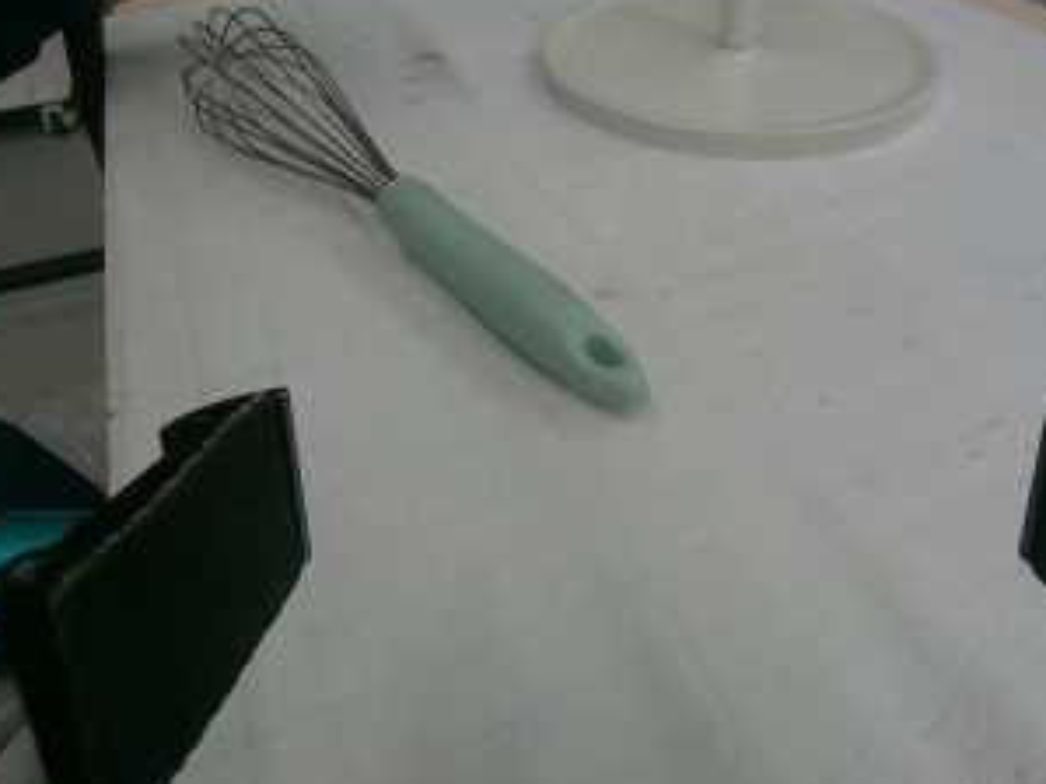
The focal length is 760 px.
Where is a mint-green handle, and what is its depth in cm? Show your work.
Location: (536, 313)
Edges: (490, 322), (536, 265)
Apparent span = √((536 - 490)² + (322 - 265)²) = 73 px
True span ≈ 2.3 cm
Depth = focal length × true span / apparent span = 760 × 2.3 / 73 = 23.9 cm
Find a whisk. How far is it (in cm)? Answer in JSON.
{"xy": [274, 110], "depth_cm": 37.9}
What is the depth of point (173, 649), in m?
0.064
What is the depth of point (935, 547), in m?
0.194
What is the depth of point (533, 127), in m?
0.364
